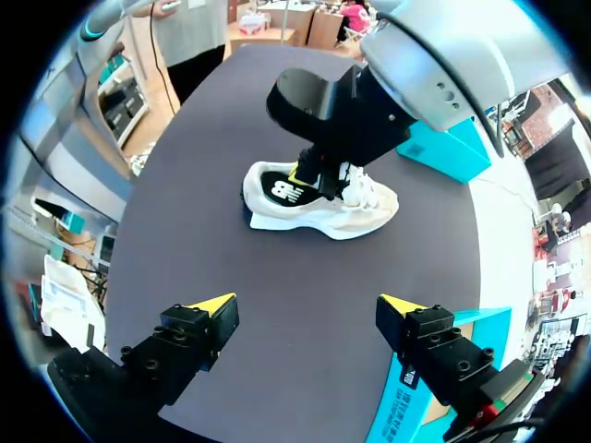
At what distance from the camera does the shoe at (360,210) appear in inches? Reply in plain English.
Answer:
Approximately 12.2 inches.
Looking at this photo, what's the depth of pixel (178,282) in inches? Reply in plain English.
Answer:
About 11.4 inches from the camera.
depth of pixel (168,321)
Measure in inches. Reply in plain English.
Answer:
It's 2.4 inches away.
